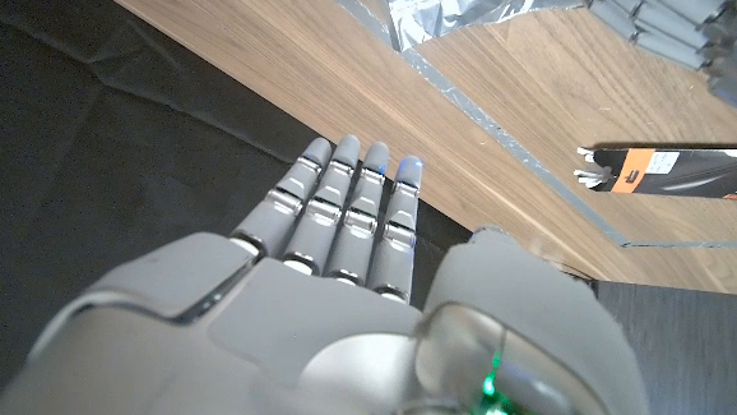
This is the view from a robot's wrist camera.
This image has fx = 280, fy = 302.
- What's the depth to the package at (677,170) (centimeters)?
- ~30.0 cm.
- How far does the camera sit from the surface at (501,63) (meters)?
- ~0.277 m.
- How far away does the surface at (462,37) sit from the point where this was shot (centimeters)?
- ~26.8 cm.
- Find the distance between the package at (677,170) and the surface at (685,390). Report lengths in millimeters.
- ~1900 mm.
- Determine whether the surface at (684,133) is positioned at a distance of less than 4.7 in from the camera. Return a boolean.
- False
